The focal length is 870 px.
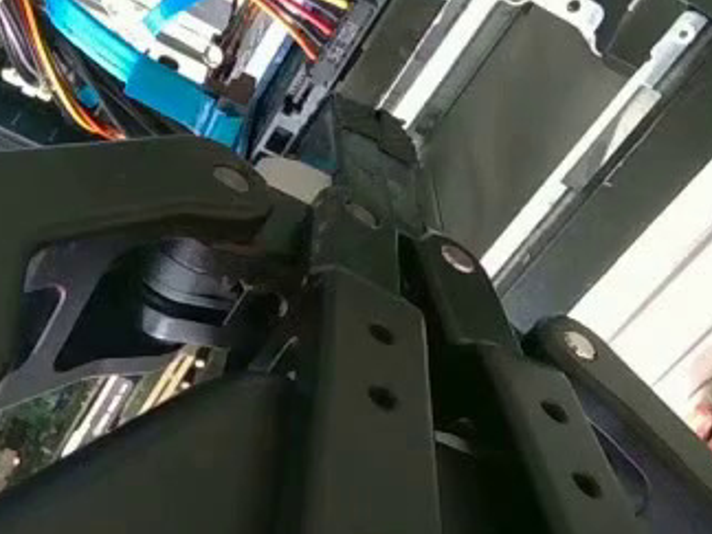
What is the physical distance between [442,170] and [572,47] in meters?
0.089

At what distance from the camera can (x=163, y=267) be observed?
11.1 cm

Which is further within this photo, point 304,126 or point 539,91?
point 539,91

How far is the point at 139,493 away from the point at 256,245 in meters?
0.048

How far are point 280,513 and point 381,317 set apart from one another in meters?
0.030

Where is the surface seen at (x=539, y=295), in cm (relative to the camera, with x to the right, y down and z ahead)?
(4.8, 0.7, 23.6)

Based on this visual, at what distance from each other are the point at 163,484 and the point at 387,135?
0.099 m

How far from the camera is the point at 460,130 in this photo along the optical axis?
363mm

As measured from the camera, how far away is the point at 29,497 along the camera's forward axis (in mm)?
68

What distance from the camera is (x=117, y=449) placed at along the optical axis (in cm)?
7.6

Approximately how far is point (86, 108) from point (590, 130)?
7.95 inches

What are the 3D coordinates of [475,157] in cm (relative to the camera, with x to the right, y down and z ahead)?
(4.5, -4.2, 33.5)

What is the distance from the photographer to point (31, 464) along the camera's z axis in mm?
481

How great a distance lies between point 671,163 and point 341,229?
123 millimetres

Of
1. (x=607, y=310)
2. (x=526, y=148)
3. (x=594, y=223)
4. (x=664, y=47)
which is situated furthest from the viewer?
(x=607, y=310)

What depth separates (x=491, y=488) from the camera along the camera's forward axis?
0.317 feet

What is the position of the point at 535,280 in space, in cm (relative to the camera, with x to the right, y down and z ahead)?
(4.7, 0.3, 23.3)

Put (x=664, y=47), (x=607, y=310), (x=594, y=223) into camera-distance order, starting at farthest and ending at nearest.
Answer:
1. (x=607, y=310)
2. (x=594, y=223)
3. (x=664, y=47)

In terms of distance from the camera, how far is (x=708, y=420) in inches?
19.20

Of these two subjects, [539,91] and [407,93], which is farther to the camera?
[539,91]

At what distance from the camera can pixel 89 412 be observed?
38.4cm

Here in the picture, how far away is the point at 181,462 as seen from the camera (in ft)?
0.255

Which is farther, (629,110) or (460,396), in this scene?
(629,110)
